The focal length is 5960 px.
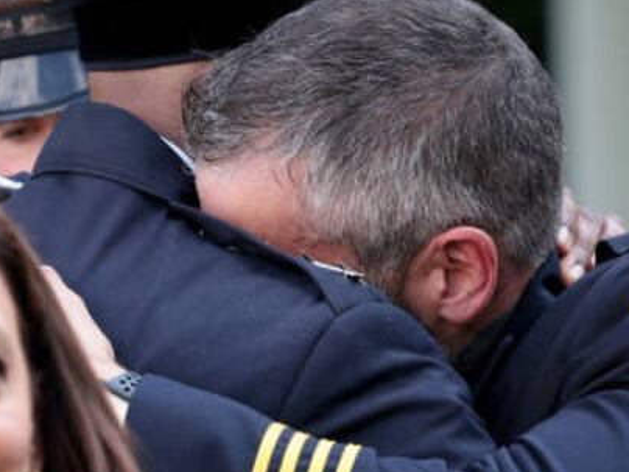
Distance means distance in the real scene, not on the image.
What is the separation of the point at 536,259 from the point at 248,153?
0.33m

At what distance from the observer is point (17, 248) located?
16.0 feet

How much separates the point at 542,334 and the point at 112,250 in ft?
1.41

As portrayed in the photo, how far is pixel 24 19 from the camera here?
324 inches

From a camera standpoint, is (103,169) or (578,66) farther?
(578,66)

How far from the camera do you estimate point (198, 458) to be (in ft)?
17.8

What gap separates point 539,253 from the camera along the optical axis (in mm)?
5902

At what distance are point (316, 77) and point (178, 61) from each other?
382 millimetres

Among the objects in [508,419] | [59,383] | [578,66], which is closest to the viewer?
[59,383]

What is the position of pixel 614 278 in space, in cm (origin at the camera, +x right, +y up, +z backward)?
(29, -4, -580)

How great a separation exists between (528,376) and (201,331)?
0.38m

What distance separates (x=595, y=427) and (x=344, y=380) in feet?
0.77

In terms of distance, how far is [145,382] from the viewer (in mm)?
5502

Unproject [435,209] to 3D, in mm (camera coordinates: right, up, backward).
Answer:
(116, 25, -5709)

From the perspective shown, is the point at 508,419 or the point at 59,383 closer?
the point at 59,383

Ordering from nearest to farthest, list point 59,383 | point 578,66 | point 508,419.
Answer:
point 59,383
point 508,419
point 578,66

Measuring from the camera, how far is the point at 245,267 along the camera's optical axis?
5683 millimetres

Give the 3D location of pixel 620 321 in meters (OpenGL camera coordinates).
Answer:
(0.29, -0.08, -5.68)

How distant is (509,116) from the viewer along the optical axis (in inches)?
226

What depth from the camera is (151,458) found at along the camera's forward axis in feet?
17.8

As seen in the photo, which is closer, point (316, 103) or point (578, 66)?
point (316, 103)

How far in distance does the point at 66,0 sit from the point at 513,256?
0.68m

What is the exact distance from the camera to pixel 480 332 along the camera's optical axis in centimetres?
596
